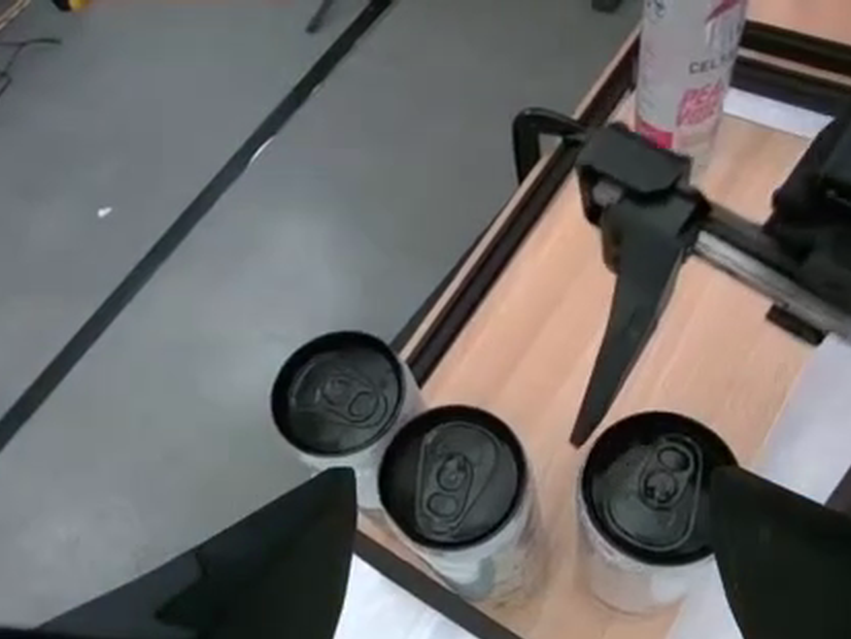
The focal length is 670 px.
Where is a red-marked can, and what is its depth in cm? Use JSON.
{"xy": [689, 60], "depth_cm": 38.3}
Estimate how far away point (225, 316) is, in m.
1.71
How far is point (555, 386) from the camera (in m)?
0.42
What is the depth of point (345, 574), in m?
0.10
